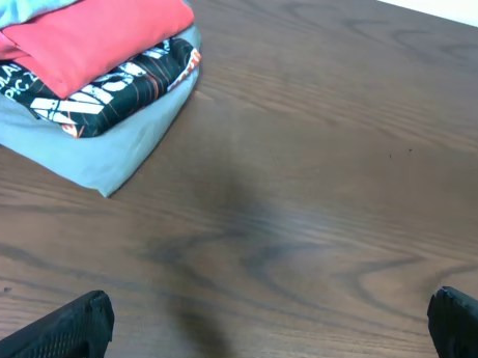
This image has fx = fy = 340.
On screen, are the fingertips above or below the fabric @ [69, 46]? below
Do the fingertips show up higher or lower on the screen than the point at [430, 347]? higher
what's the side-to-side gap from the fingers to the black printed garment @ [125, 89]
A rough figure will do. left by 6 in
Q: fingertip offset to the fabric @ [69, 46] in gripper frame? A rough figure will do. left by 8 in, up by 2 in, forward by 11 in
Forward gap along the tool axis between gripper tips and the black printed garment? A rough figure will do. 12 in
